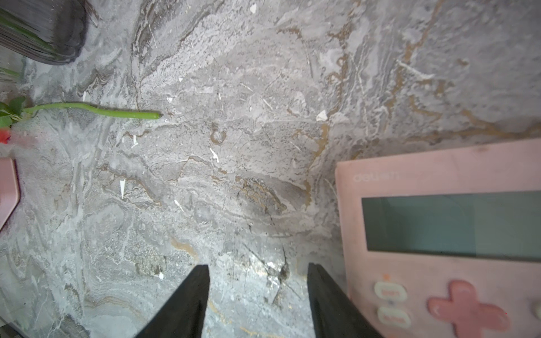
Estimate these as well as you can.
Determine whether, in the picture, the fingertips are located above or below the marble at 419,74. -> The fingertips appear below the marble at 419,74 in the picture.
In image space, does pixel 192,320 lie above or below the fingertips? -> In the picture, pixel 192,320 is below the fingertips.
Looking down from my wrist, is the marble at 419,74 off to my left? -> no
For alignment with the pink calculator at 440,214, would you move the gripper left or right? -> Hmm, right.
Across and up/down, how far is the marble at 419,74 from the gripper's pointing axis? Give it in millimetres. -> Move the gripper 78 mm to the right and 84 mm up.
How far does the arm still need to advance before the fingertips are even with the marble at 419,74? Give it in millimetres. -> The marble at 419,74 is 40 mm ahead.
